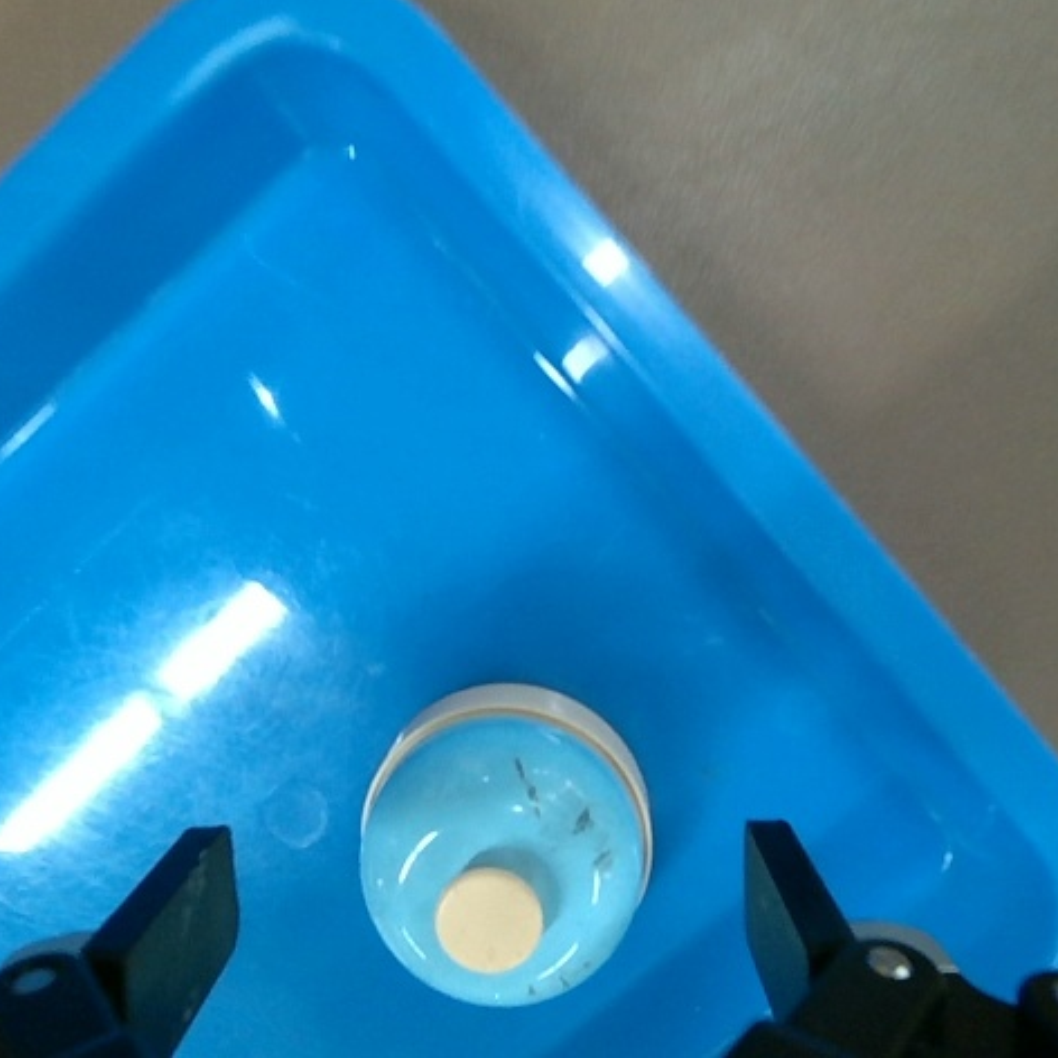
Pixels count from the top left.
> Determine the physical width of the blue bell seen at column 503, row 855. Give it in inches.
about 2.4 in
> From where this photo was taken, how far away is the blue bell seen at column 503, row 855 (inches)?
about 6.6 in
